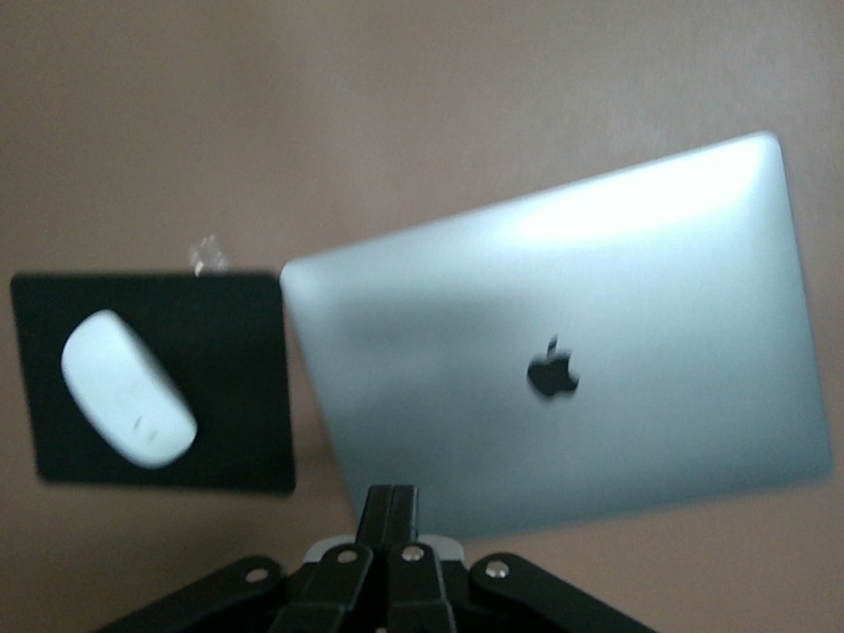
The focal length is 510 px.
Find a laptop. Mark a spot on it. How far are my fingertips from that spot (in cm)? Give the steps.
Where the fingertips would meet: pixel (394, 515), depth ≈ 16.4 cm
Laptop: pixel (587, 350), depth ≈ 31.5 cm
Ahead = object depth − fingertip depth = 31.5 − 16.4 = 15.1 cm
Right of the fingertips ≈ 11.0 cm
Down from the fingertips ≈ -4.5 cm
Total distance = √(ahead² + right² + down²) = √(15.1² + 11.0² + (-4.5)²) = 19.2 cm
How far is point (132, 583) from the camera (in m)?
0.397
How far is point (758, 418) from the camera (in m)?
0.309
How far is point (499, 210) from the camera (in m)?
0.311
